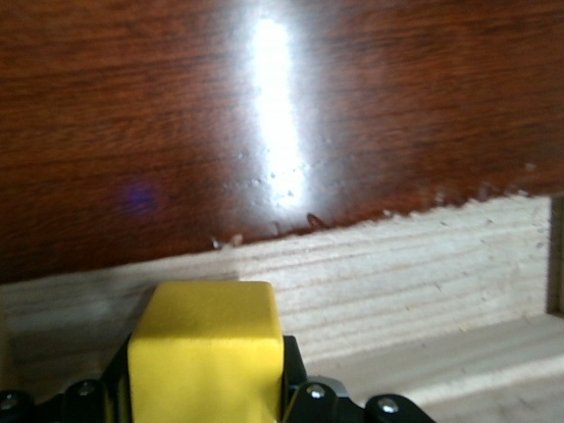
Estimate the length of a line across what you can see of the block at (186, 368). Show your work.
Actual size ≈ 4.7 cm
Endpoints: (130, 368), (282, 368)
Size in the image = 282 - 130 = 152 px
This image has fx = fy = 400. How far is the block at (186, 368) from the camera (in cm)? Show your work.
Depth = focal length × actual size / size in the image = 400 × 4.7 / 152 = 12.4 cm
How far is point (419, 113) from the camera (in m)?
0.108
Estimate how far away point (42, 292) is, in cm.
17.6
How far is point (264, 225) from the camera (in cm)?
10.2
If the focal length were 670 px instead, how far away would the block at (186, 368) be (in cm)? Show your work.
Depth = focal length × actual size / size in the image = 670 × 4.7 / 152 = 20.7 cm
